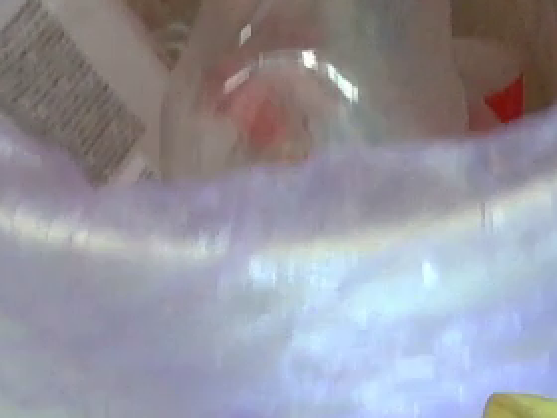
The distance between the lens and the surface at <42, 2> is 17.5 cm.
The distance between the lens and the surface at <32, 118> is 18.4 cm.
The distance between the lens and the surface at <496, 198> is 11.5 cm.
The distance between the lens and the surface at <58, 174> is 13.3 cm.
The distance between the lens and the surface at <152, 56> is 20.9 cm.
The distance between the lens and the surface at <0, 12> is 17.2 cm.
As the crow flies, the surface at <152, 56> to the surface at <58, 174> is 8.4 cm.
